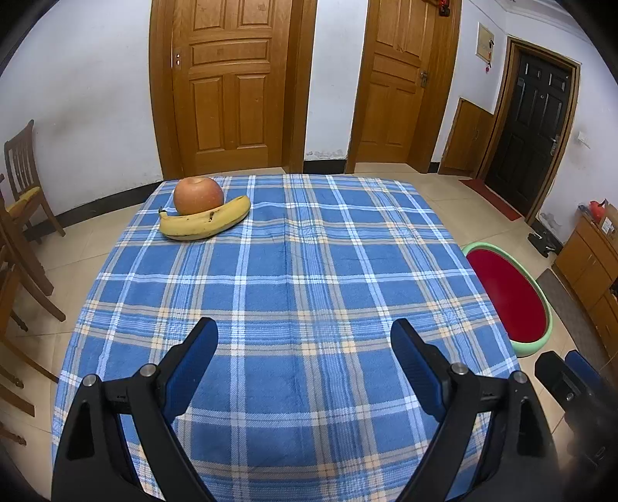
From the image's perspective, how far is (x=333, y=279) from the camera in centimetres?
27.4

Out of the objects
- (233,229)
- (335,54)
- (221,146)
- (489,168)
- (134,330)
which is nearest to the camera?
(134,330)

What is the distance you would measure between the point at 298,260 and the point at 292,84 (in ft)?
4.930

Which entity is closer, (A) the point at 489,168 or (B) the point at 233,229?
(B) the point at 233,229

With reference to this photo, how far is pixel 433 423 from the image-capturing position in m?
0.154

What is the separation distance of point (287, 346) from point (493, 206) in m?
2.560

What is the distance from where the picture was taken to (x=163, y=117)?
1073 mm

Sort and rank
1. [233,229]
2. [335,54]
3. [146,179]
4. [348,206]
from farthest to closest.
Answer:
[146,179], [335,54], [348,206], [233,229]

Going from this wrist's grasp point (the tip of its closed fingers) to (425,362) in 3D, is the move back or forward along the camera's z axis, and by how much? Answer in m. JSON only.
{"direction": "back", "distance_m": 0.056}

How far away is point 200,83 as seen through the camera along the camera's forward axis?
1.173m

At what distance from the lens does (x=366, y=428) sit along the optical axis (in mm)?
156

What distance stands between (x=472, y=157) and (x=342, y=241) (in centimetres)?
285.7

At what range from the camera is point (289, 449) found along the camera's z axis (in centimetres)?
14.1

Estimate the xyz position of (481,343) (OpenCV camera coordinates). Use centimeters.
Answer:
(20.9, 10.5, 21.3)

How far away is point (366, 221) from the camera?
0.362m

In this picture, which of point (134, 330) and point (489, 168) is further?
point (489, 168)

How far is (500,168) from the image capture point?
78.63 inches

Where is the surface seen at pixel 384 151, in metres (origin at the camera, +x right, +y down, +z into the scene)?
(0.750, -0.996, 2.036)

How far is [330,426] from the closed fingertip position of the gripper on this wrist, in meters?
0.111

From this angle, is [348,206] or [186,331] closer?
[186,331]

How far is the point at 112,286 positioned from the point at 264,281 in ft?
0.686

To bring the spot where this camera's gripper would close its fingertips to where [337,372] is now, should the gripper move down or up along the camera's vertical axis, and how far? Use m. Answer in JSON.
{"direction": "down", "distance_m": 0.071}

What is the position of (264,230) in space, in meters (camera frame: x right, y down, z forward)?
(-0.059, -0.035, 0.328)

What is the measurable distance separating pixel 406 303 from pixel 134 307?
1.037 ft

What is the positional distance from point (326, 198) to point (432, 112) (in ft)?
6.993

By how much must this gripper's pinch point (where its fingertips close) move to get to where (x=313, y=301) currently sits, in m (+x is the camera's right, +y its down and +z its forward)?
(0.008, 0.014, 0.119)

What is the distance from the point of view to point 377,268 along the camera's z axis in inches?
11.47
